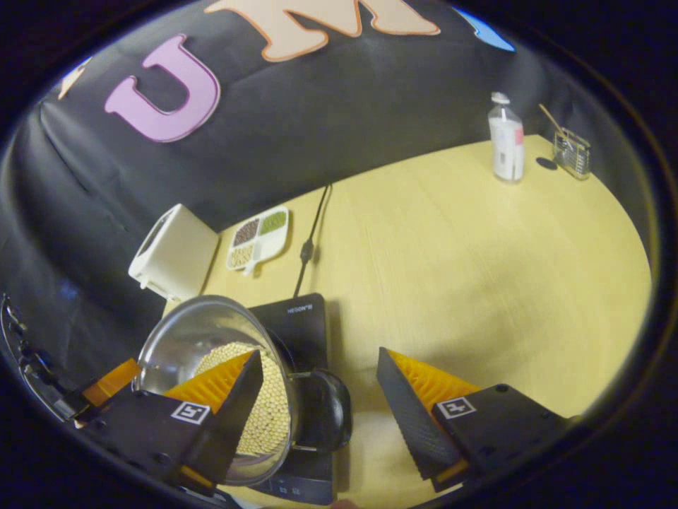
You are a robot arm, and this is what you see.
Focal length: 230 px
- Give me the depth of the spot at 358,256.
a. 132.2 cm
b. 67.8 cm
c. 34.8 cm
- c. 34.8 cm
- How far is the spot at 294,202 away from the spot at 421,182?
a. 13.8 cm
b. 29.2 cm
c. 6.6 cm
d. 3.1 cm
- b. 29.2 cm
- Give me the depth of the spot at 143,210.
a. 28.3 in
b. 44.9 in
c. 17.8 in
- c. 17.8 in
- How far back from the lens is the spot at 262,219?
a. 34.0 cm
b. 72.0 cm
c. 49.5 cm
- c. 49.5 cm
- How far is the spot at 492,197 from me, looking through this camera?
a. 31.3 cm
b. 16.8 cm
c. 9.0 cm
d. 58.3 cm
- a. 31.3 cm
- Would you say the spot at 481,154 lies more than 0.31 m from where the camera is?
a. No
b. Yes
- b. Yes
